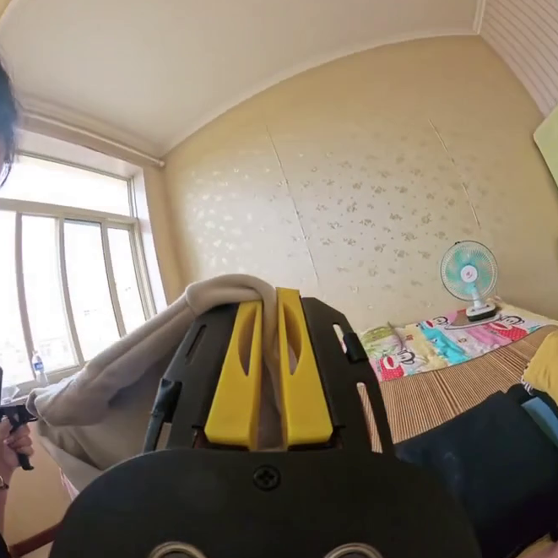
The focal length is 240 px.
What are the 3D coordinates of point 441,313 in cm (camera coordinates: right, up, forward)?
(148.8, -29.0, 185.2)

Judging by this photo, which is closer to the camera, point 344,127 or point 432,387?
point 432,387

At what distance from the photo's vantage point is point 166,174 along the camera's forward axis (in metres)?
3.002

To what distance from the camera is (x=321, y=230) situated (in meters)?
2.261

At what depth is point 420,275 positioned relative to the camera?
1931 mm

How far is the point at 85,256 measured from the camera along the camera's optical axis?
6.590ft

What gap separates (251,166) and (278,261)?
1.131 m

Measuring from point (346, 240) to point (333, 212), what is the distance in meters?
0.300

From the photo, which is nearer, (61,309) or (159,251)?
(61,309)

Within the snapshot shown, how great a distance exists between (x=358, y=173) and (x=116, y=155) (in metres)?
2.825

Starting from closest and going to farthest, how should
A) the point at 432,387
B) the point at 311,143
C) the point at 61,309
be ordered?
1. the point at 432,387
2. the point at 61,309
3. the point at 311,143

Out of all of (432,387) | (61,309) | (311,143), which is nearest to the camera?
(432,387)

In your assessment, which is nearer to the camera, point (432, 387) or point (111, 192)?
point (432, 387)

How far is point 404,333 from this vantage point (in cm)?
181.7

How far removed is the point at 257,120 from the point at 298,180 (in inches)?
38.99

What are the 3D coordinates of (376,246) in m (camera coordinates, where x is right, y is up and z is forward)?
(0.903, 0.309, 2.075)

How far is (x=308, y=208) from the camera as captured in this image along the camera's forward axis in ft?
7.543

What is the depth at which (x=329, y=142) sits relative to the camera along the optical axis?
217.8cm

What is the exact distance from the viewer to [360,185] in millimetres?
2098

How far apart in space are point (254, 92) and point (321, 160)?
4.540ft

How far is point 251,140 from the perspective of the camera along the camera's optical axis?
2.499 metres

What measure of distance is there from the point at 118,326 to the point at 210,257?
1330 mm

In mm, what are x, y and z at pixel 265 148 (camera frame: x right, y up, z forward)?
(-136, 1472, 2439)
